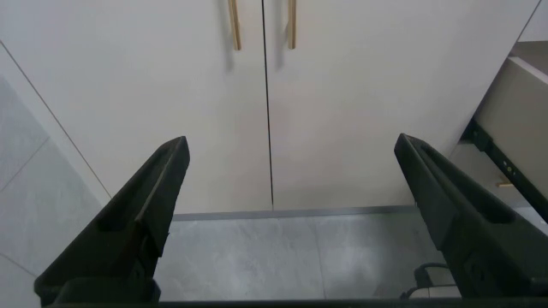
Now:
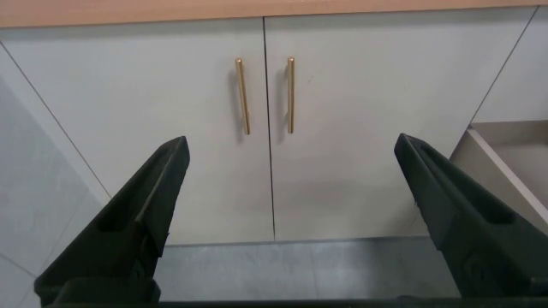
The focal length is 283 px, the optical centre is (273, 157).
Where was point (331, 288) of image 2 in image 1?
[338, 264]
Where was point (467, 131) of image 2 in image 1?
[508, 59]
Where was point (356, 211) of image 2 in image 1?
[367, 171]
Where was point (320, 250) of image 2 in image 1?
[324, 223]
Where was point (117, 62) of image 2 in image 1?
out of view
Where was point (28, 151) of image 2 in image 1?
out of view
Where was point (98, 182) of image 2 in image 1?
[60, 126]
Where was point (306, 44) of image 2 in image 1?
out of view
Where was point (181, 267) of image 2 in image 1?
[167, 242]
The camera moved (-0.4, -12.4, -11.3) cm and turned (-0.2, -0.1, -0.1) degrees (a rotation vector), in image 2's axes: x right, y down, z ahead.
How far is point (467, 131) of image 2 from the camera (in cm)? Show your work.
In image 1: (508, 59)
Lens distortion: small
With the camera's turn undone = (508, 59) rotated by (0.2, 0.1, 0.1) degrees = (509, 58)
Shift in y = 58 - 131 = -73 px
Pixels from centre = 58 - 157 = -99 px
Depth = (focal length * move down - pixels from centre * move ahead) / shift = (283 * (-12.4) - (-99) * (-11.3)) / (-73) = (-3509.2 - 1118.7) / (-73) = -4627.9 / (-73) = 63.4 cm
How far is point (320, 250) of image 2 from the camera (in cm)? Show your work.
In image 1: (324, 223)
Lens distortion: small
With the camera's turn undone = (324, 223) rotated by (0.2, 0.1, 0.1) degrees = (324, 222)
Shift in y = 222 - 250 = -28 px
Pixels from centre = 222 - 157 = 65 px
Depth = (focal length * move down - pixels from centre * move ahead) / shift = (283 * (-12.4) - 65 * (-11.3)) / (-28) = (-3509.2 - (-734.5)) / (-28) = -2774.7 / (-28) = 99.1 cm
